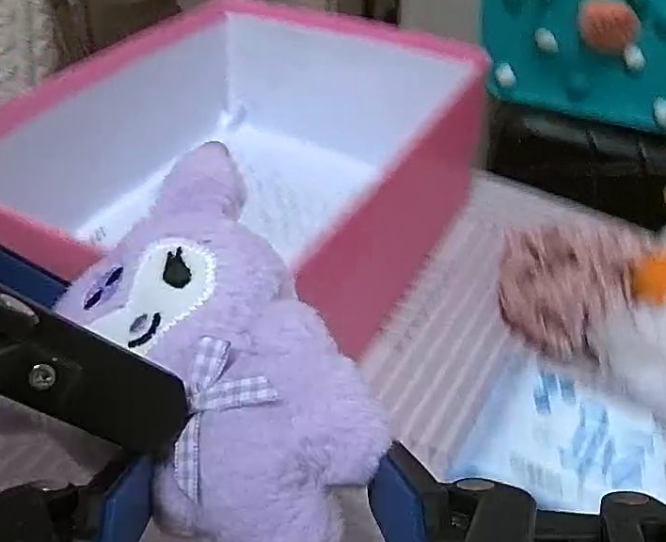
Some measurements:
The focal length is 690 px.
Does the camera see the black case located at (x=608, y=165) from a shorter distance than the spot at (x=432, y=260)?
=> No.
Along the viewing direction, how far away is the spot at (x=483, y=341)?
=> Its depth is about 38.2 centimeters.
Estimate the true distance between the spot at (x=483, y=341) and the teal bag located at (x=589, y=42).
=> It comes to 62.8 centimeters.
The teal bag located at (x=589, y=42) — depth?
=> It's 84.6 centimeters away.
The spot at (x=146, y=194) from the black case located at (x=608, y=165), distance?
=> Somewhere around 68.1 centimeters.
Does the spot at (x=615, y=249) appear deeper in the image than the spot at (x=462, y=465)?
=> Yes.
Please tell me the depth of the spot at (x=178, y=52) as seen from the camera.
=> I'd say 46.5 centimeters.
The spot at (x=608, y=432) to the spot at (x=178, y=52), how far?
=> It's about 36.4 centimeters.
